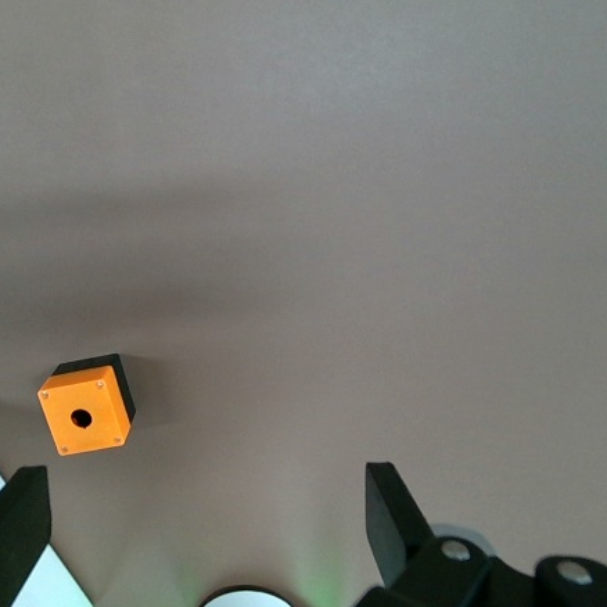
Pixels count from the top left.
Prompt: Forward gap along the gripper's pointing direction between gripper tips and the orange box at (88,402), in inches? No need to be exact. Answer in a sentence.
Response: Along the tool axis, the orange box at (88,402) sits beyond the tool tip by 14 in.

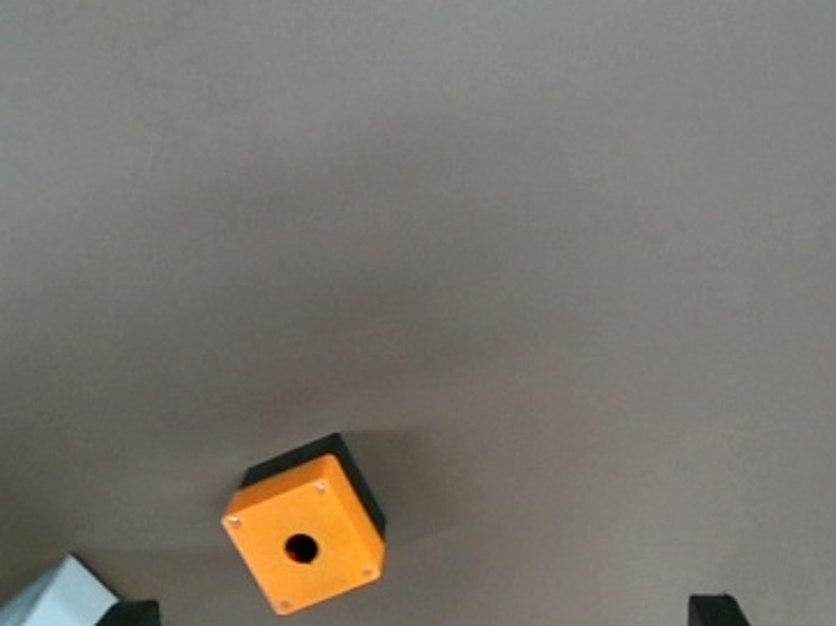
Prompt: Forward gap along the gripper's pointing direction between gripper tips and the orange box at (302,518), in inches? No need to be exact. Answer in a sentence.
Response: Along the tool axis, the orange box at (302,518) sits beyond the tool tip by 14 in.

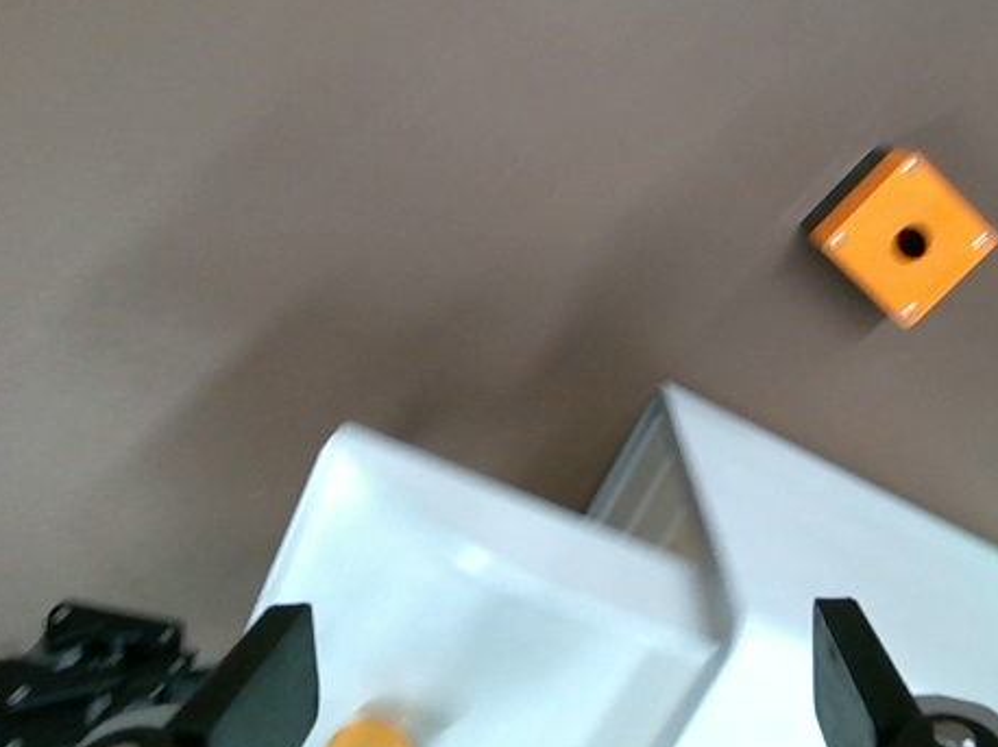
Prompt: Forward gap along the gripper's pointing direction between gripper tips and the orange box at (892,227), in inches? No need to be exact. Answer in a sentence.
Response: Along the tool axis, the orange box at (892,227) sits beyond the tool tip by 13 in.

